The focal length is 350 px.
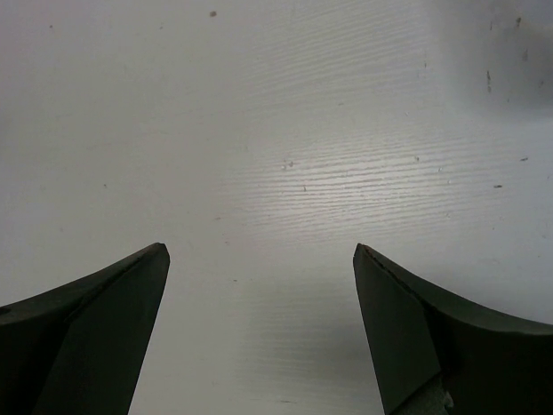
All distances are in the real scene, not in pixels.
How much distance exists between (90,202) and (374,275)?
30.7 cm

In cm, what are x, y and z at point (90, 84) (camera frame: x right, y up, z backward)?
(-18.9, 12.4, -35.2)

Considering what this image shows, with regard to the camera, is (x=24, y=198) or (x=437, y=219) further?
(x=24, y=198)

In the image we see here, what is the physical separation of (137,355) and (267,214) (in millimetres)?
165

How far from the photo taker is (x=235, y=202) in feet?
0.93

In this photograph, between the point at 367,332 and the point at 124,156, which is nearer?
the point at 367,332

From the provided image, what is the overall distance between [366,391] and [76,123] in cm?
36.0

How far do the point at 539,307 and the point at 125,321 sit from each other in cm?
22.8

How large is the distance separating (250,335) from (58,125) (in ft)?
0.97

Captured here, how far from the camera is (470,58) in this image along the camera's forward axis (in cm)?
23.1

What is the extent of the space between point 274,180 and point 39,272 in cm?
27.2

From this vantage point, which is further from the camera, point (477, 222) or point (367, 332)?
point (477, 222)

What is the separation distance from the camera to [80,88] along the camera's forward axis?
1.169ft

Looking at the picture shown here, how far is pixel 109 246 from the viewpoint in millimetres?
324

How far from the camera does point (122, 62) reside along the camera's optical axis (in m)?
0.34

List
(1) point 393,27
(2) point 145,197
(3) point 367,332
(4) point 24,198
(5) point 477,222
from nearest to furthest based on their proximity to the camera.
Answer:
1. (3) point 367,332
2. (5) point 477,222
3. (1) point 393,27
4. (2) point 145,197
5. (4) point 24,198

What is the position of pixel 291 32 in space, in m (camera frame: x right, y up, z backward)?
(0.012, 0.139, -0.278)

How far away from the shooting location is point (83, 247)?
0.34 meters

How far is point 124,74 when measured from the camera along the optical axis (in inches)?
13.27

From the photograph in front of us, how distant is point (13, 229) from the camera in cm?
37.4

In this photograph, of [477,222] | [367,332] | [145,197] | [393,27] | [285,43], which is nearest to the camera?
[367,332]

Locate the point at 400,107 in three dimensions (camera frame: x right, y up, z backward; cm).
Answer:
(8.7, 7.0, -24.4)

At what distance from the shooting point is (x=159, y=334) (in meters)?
0.30
